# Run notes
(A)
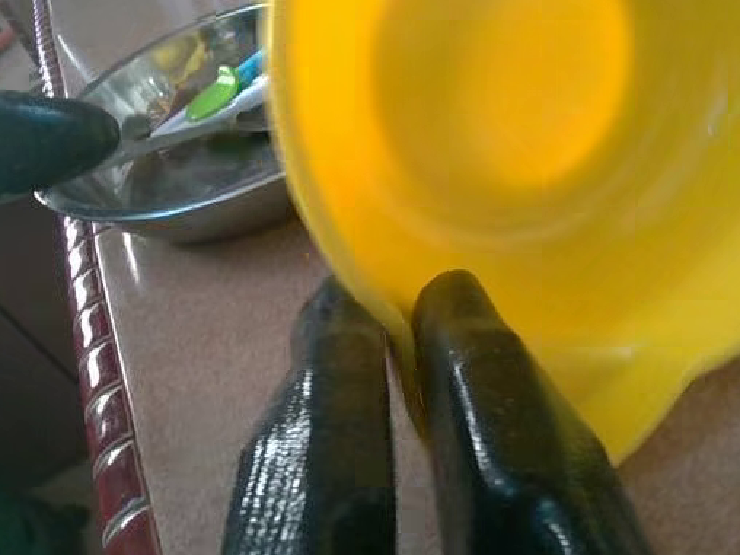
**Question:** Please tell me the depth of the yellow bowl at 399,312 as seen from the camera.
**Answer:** 84 mm

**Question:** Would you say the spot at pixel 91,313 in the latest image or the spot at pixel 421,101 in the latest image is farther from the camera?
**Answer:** the spot at pixel 91,313 in the latest image

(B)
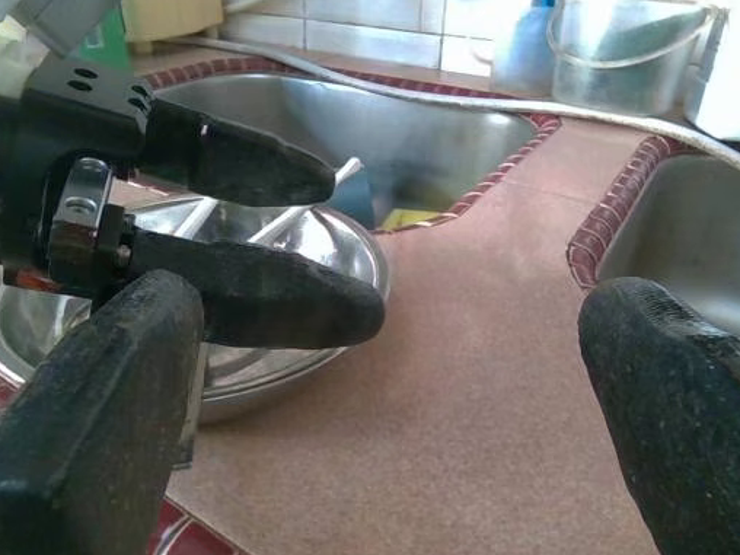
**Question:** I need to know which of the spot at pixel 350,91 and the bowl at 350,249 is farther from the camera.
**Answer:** the spot at pixel 350,91

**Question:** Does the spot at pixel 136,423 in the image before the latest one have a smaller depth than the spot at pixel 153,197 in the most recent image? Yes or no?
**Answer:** yes

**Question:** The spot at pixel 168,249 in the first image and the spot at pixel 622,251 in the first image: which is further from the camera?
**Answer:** the spot at pixel 168,249 in the first image

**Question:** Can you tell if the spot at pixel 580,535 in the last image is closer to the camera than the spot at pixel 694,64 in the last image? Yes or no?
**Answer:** yes

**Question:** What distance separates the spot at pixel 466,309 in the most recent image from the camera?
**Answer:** 241 mm

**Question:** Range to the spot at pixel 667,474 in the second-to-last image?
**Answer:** 105 mm

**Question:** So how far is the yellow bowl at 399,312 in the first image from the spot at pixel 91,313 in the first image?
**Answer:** 131 mm

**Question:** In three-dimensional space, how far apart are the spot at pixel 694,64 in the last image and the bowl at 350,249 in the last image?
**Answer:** 371 mm

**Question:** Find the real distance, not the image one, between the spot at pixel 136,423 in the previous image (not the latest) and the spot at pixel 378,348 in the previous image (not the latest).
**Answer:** 103 mm

